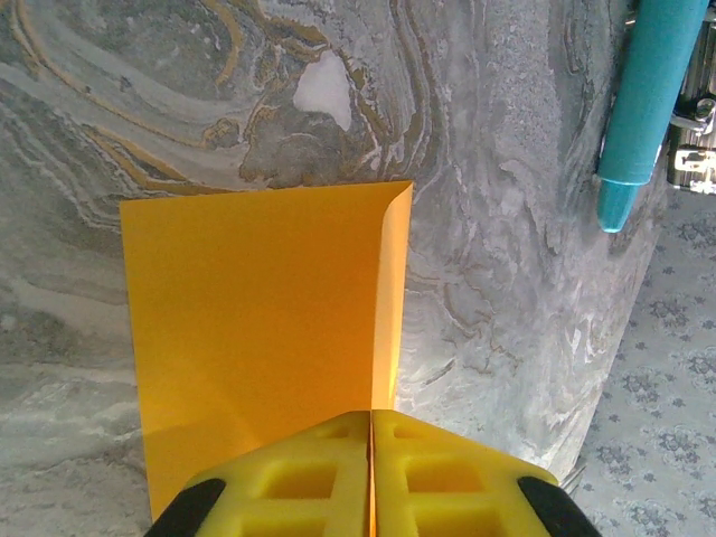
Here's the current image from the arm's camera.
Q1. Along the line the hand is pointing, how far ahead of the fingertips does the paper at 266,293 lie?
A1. 2.2 centimeters more.

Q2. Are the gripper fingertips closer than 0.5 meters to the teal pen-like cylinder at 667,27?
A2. Yes.

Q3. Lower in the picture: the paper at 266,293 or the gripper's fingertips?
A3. In the picture, the gripper's fingertips appear lower than the paper at 266,293.

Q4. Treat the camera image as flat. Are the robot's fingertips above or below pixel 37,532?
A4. In the camera image, the robot's fingertips are above pixel 37,532.

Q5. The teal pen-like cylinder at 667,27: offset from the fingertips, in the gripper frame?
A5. Go 17.0 centimeters to the right, 8.9 centimeters up and 21.6 centimeters forward.

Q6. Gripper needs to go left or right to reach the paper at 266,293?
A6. Left for the paper at 266,293.

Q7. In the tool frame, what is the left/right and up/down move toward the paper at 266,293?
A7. Aligning the claw with the paper at 266,293 in the tool frame takes 2.4 centimeters to the left and 2.2 centimeters up.

